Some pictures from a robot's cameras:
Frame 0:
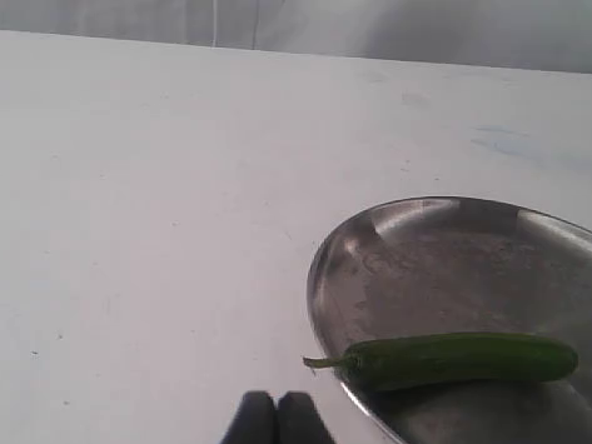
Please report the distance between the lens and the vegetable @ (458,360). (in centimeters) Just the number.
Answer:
30.1
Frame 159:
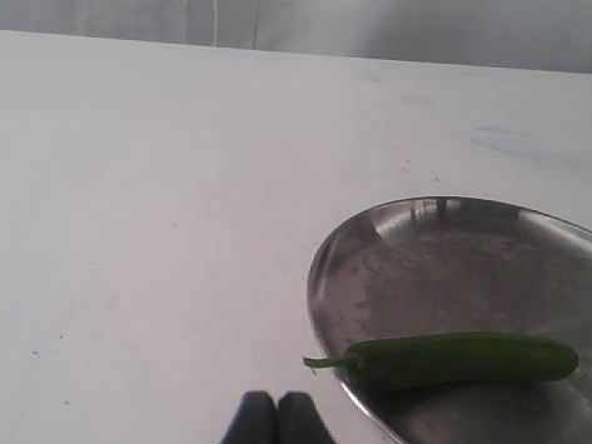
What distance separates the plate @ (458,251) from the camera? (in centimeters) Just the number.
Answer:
41.6
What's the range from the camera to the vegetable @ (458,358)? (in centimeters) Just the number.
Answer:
30.2
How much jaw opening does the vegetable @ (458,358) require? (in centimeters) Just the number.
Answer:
2.4
